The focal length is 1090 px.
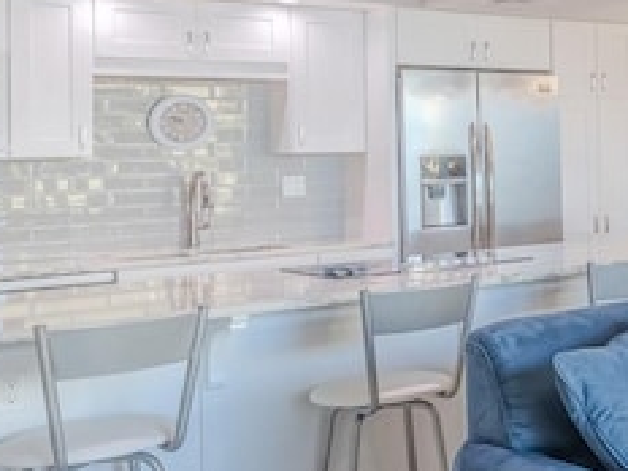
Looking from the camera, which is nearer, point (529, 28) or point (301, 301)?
point (301, 301)

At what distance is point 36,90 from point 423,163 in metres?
1.95

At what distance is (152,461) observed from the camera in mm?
3033

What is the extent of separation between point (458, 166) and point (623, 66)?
4.80 ft

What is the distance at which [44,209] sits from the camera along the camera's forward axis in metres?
5.70

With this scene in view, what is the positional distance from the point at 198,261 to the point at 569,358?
131 inches

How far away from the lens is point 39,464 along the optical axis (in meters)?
2.87

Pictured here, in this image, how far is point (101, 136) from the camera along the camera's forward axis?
584 cm

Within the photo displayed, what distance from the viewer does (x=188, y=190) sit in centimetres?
598

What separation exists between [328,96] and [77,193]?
138cm

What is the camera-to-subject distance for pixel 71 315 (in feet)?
10.2

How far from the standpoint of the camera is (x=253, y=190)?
20.3 feet

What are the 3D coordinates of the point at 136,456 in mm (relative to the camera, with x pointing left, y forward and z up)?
(457, 2976, -585)

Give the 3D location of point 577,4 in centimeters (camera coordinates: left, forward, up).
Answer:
(-140, 577, 124)

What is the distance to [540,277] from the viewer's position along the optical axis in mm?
3913

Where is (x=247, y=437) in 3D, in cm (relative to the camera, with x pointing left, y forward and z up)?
(20, 349, -64)

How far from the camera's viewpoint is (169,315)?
295 centimetres

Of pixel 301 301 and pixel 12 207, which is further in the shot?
pixel 12 207

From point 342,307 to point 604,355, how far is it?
135cm

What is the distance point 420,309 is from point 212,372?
0.67 m
